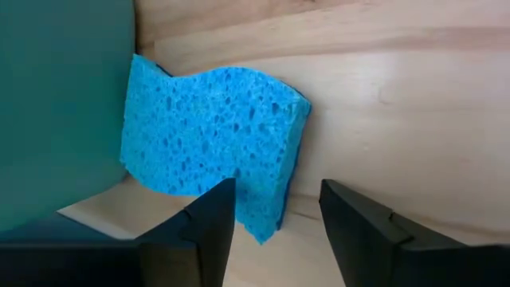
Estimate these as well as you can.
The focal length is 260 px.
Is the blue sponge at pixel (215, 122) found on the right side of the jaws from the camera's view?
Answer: No.
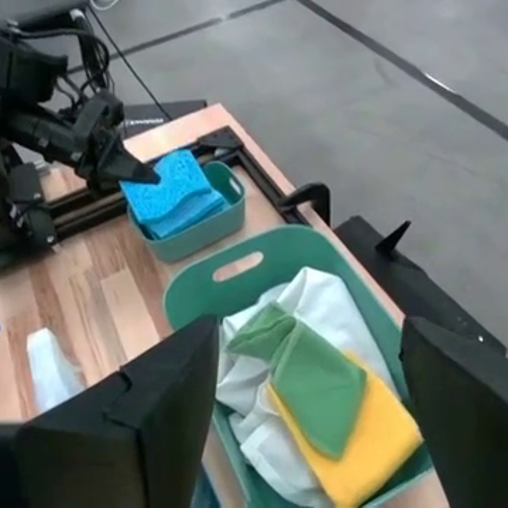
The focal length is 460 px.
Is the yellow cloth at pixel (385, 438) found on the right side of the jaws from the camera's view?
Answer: Yes.
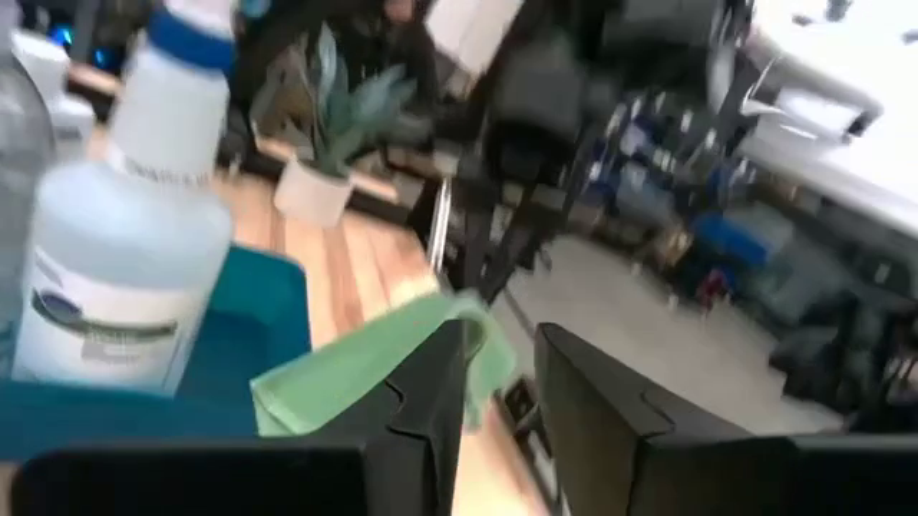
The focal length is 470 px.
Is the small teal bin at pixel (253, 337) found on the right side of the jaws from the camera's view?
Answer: No.
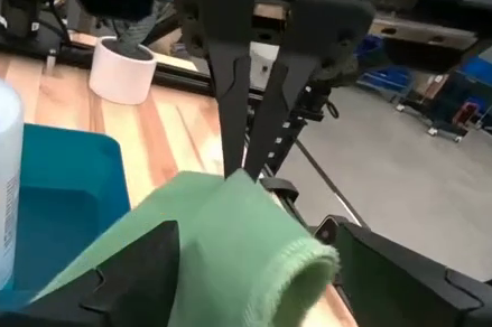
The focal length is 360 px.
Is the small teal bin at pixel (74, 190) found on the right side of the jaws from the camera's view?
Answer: No.
